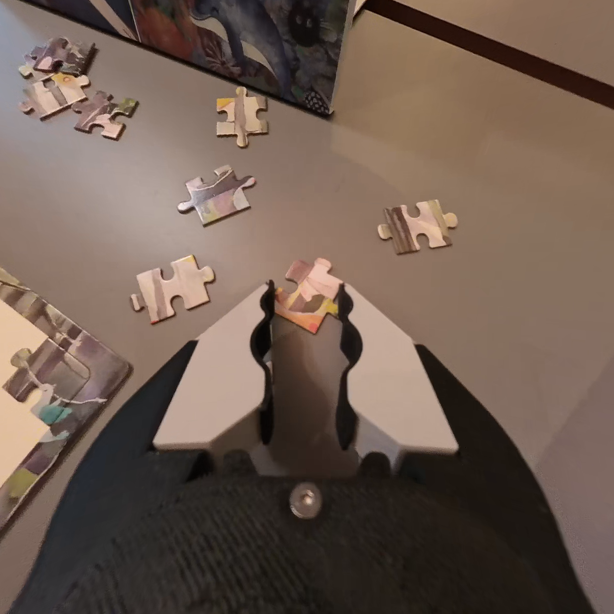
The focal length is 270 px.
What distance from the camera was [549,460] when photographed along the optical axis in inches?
5.22

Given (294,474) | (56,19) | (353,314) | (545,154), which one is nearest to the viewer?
(353,314)

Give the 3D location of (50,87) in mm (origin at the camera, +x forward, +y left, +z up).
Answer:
(195, 179, 153)

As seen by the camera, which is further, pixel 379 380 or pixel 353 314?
pixel 353 314

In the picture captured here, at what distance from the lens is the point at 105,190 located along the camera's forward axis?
0.174 m

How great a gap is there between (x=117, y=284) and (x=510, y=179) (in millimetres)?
248

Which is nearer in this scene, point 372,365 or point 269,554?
point 269,554

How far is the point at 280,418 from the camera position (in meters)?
0.138

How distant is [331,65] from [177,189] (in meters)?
0.118

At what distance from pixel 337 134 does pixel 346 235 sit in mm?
75

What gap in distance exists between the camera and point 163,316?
0.151 metres

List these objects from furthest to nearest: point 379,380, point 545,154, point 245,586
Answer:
point 545,154 > point 379,380 > point 245,586

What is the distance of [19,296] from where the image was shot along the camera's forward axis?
15.5cm

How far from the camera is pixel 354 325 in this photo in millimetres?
101

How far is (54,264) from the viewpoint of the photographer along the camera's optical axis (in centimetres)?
16.0

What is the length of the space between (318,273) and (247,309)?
0.201 ft

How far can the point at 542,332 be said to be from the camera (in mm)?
149

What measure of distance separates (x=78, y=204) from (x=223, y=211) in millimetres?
90

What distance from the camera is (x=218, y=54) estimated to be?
0.613 feet

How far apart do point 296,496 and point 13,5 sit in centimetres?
38.9

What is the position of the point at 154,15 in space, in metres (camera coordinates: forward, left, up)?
(0.185, 0.101, 0.193)

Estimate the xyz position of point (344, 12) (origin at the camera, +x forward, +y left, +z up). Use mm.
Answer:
(144, -20, 152)

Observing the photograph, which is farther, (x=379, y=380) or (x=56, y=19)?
(x=56, y=19)
